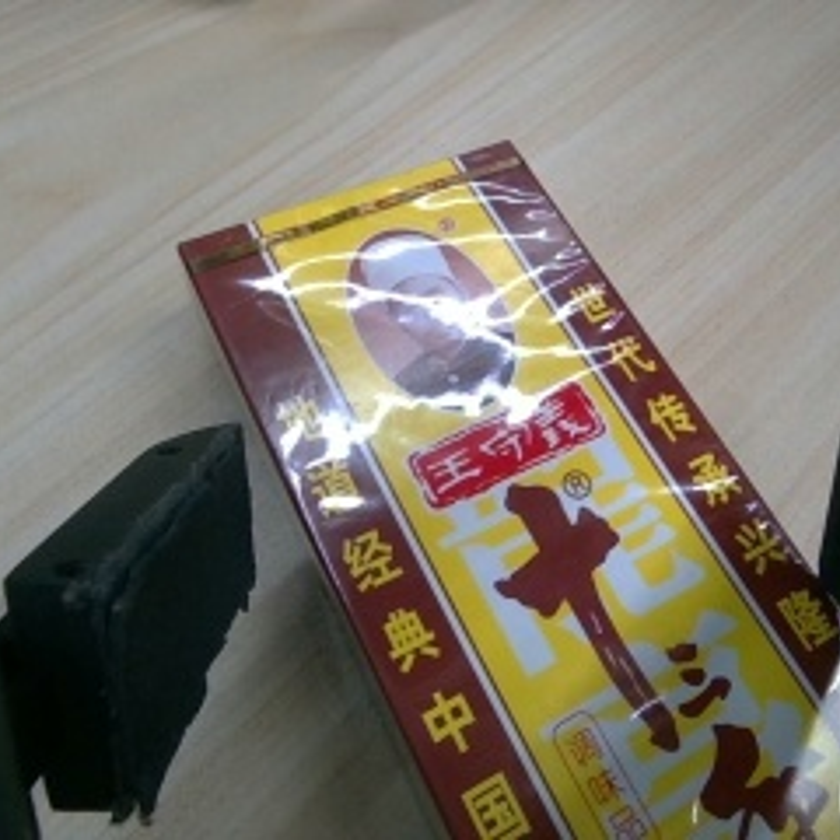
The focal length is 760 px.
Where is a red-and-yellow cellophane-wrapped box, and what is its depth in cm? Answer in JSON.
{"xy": [638, 691], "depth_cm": 9.3}
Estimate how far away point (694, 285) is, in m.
0.154
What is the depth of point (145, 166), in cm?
15.0
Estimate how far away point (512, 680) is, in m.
0.092
